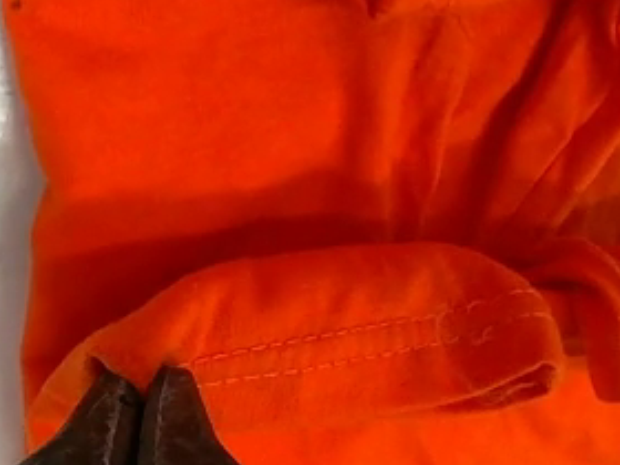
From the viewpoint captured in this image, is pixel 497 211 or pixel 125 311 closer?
pixel 125 311

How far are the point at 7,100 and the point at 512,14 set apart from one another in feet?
0.38

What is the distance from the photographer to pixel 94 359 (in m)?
0.14

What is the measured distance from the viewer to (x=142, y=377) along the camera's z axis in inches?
5.28

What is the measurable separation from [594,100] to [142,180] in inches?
4.56

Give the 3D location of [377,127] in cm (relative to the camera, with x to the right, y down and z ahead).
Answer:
(1.4, -2.3, 19.4)

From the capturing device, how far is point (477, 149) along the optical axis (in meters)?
0.22

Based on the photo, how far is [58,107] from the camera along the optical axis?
6.10 inches

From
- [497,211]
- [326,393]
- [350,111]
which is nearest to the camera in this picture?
[326,393]

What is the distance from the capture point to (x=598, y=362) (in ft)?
0.68

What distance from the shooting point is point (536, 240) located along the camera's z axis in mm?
237

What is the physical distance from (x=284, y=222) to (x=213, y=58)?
42 mm

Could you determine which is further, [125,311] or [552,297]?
[552,297]

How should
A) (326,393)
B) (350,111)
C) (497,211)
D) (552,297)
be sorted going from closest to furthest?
(326,393) → (350,111) → (552,297) → (497,211)

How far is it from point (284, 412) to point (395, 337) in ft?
0.09

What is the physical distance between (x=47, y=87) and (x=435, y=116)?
0.286 ft

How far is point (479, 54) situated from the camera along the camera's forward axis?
0.21 meters

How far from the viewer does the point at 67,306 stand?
17.2 cm

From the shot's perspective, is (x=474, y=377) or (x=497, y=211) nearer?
(x=474, y=377)

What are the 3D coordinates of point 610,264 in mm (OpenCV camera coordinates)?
(67, 8, 208)

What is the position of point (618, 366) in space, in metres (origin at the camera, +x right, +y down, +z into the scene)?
(0.068, 0.030, 0.204)

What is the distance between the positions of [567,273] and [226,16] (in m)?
0.10

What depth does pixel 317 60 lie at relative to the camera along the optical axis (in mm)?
181
